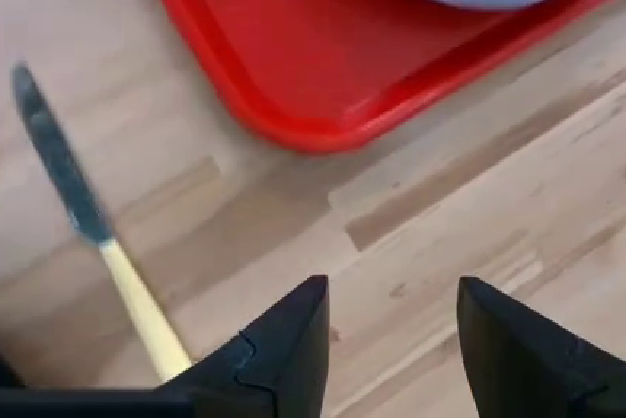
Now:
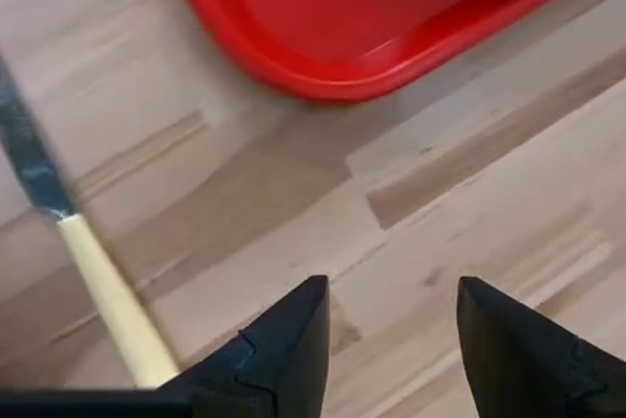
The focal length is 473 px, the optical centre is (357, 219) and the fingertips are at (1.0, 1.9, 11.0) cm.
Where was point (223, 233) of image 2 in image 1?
[229, 256]
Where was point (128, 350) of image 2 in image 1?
[153, 350]
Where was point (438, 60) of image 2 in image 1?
[402, 118]
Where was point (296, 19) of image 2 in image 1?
[288, 86]
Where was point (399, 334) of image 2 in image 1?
[372, 335]
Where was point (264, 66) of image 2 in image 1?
[263, 125]
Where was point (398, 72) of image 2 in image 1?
[371, 126]
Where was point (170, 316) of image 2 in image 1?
[185, 322]
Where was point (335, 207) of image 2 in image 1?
[319, 234]
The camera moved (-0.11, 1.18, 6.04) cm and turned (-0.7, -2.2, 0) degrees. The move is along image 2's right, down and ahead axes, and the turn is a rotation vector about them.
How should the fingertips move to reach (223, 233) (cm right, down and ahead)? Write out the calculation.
In image 1: (229, 256)
Lens distortion: small
Without the rotation = (229, 256) rotated by (0.7, 2.2, 0) degrees = (248, 250)
Parallax in x = 248 - 223 = 25 px
Pixels from centre = 248 - 357 = -109 px
Depth = (focal length × move right - pixels from centre × move ahead) / parallax = (473 × (-0.11) - (-109) × 6.04) / 25 = (-52.03 - (-658.36)) / 25 = 606.33 / 25 = 24.3 cm
Right of the camera = (x - centre x) × depth / focal length = (223 - 357) × 24.3 / 473 = -6.9 cm
Down from the camera = (y - centre y) × depth / focal length = (233 - 219) × 24.3 / 473 = 0.7 cm
Offset = (right, down, depth) - fingertips = (-6.9, 0.7, 24.3) - (1.0, 1.9, 11.0) = (-7.9, -1.2, 13.3) cm
Is that point where the fingertips would close? no
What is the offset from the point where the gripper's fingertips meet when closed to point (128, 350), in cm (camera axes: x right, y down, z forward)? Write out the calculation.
In image 1: (153, 350)
Lens distortion: small
Without the rotation = (153, 350) rotated by (0.7, 2.2, 0) degrees = (175, 342)
Parallax in x = 175 - 128 = 47 px
Pixels from centre = 175 - 357 = -182 px
Depth = (focal length × move right - pixels from centre × move ahead) / parallax = (473 × (-0.11) - (-182) × 6.04) / 47 = (-52.03 - (-1099.28)) / 47 = 1047.25 / 47 = 22.3 cm
Right of the camera = (x - centre x) × depth / focal length = (128 - 357) × 22.3 / 473 = -10.8 cm
Down from the camera = (y - centre y) × depth / focal length = (350 - 219) × 22.3 / 473 = 6.2 cm
Offset = (right, down, depth) - fingertips = (-10.8, 6.2, 22.3) - (1.0, 1.9, 11.0) = (-11.8, 4.3, 11.3) cm
Is that point where the fingertips would close? no
